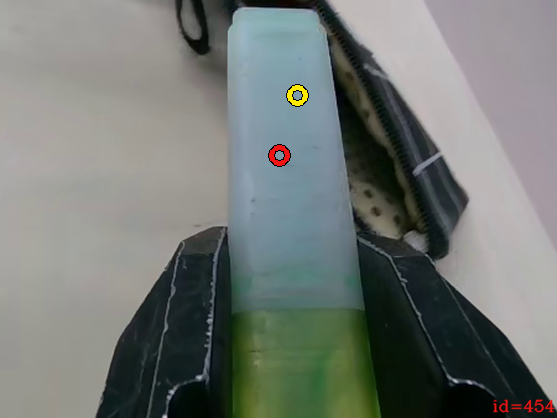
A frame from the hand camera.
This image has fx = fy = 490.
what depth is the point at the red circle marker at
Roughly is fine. 10 centimetres.
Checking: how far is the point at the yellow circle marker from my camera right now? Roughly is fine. 10 centimetres.
